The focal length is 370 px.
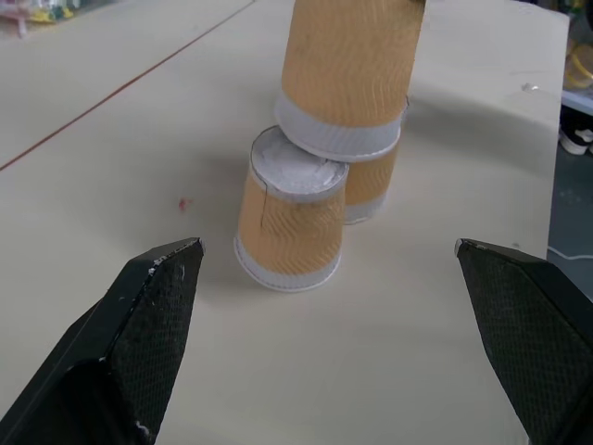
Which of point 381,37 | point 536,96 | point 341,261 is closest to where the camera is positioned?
point 381,37

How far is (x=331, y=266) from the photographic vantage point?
0.24 meters

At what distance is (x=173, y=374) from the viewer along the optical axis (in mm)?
77

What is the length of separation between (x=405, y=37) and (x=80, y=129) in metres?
0.27

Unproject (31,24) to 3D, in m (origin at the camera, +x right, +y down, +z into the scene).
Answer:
(-0.289, -0.217, 0.394)

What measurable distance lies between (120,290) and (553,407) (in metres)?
0.08

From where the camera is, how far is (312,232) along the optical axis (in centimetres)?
19.4

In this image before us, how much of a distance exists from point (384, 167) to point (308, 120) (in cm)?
7.7

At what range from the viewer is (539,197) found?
1.047 ft

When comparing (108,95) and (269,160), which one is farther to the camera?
(108,95)

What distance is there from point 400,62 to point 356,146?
4.4cm

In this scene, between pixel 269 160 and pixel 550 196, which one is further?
pixel 550 196

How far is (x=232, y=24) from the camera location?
44.4cm

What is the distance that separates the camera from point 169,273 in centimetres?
7.7

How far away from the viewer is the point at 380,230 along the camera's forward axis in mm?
275

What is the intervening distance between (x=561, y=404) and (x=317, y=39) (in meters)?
0.15

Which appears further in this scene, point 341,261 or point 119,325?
point 341,261

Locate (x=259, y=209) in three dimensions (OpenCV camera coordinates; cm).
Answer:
(-1.9, -0.8, 18.9)

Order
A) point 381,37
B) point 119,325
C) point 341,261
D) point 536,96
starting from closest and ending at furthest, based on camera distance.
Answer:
point 119,325 → point 381,37 → point 341,261 → point 536,96

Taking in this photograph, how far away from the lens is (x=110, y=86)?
1.135 feet

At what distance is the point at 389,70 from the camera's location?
0.548 feet

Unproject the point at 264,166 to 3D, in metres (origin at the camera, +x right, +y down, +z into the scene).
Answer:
(-0.016, -0.028, 0.181)

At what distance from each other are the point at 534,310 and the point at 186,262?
75mm
